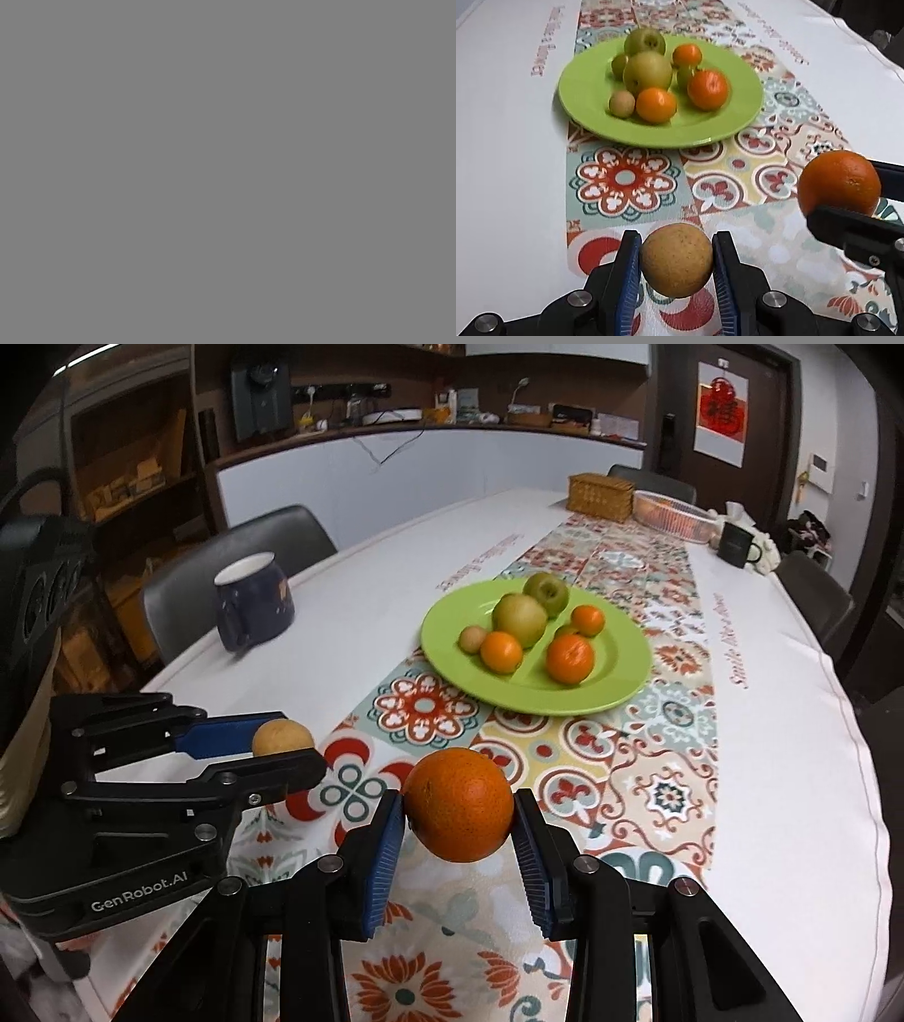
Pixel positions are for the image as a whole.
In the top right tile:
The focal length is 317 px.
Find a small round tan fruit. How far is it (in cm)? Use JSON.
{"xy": [676, 262], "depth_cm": 10.2}
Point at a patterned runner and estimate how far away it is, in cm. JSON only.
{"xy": [629, 181], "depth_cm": 25.3}
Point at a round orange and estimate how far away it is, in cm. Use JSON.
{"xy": [839, 184], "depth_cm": 12.6}
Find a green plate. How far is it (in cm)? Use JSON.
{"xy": [727, 125], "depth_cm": 28.5}
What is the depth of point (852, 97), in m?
0.384
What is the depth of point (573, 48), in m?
0.411
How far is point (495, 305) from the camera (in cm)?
16.9
